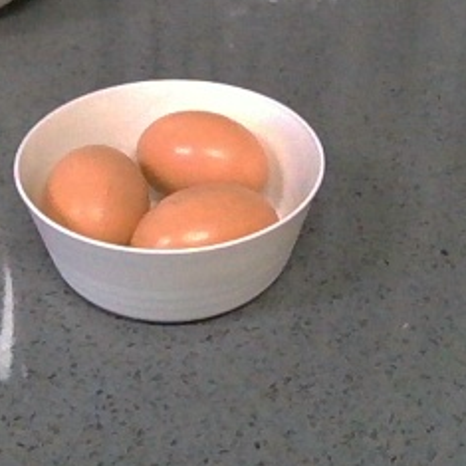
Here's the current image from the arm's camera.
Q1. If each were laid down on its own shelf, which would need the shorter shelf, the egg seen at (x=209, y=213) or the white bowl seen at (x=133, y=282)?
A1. the egg

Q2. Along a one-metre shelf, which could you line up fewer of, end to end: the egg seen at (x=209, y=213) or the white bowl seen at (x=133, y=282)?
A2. the white bowl

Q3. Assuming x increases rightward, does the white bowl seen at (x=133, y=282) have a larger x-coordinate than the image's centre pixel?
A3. no

